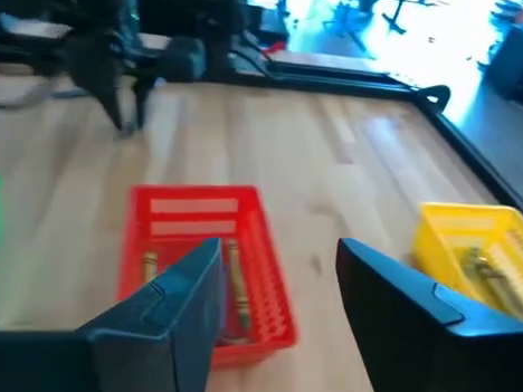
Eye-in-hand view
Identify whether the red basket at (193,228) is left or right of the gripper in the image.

left

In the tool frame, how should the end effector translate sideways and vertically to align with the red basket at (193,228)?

left 67 mm and down 91 mm

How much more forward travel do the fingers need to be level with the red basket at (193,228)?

~212 mm

